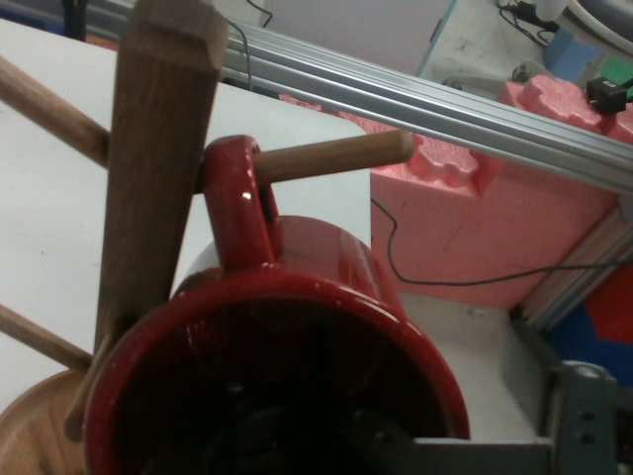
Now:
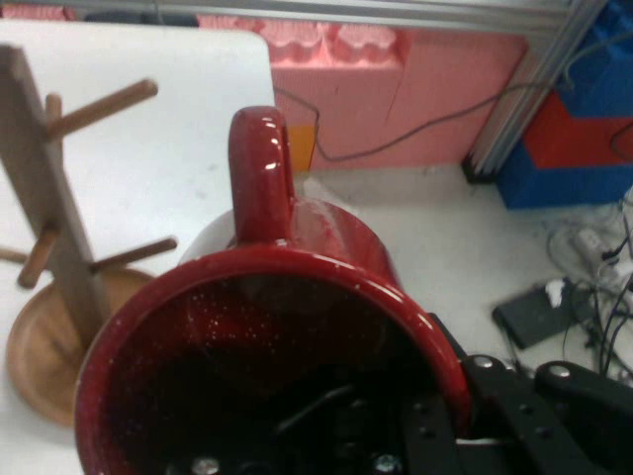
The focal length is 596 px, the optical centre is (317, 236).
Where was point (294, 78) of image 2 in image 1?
hidden
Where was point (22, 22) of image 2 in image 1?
[107, 52]
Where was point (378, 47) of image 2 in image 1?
[457, 172]
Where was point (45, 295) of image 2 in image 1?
[56, 386]
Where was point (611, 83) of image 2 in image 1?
out of view
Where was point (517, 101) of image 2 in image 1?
[591, 261]
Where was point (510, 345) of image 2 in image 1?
out of view
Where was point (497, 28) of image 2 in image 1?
[594, 181]
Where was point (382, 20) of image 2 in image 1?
[477, 144]
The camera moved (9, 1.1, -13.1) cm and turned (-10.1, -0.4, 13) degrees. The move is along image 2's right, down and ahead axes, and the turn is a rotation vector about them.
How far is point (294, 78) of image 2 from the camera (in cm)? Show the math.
Match in image 1: hidden, so can't triangulate
Depth: about 117.7 cm
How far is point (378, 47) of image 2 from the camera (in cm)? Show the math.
Match in image 1: (457, 172)
Lens distortion: small
Corrected for the turn = (457, 172) rotated by (10.1, 0.4, -13) degrees = (436, 31)
Shift in x = 436 - 378 = 58 px
Pixels from centre = 436 - 317 = 119 px
Depth = (focal length * move right - pixels from centre * move ahead) / shift = (596 * 9 - 119 * (-13.1)) / 58 = (5364 - (-1558.9)) / 58 = 6922.9 / 58 = 119.4 cm
